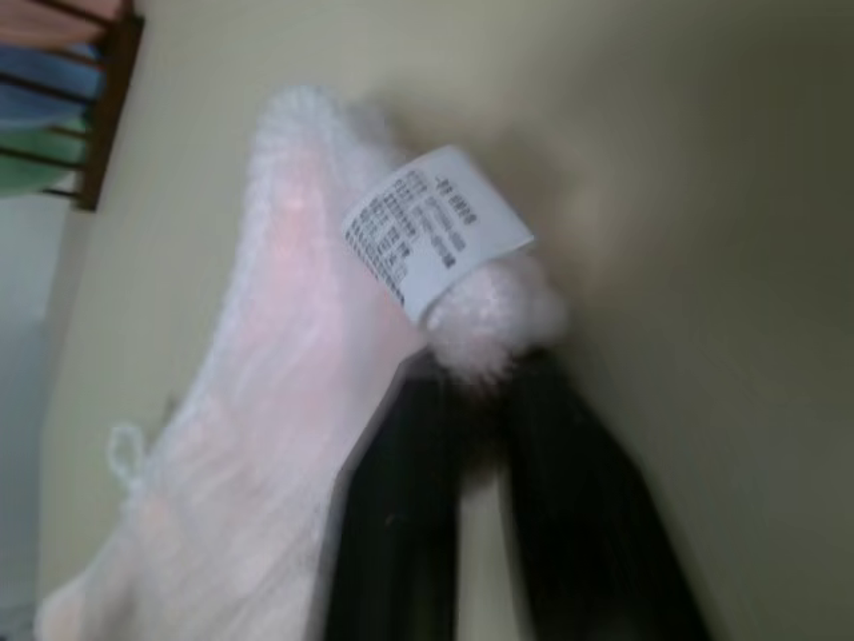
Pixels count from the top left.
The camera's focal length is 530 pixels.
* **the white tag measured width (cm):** 2.4
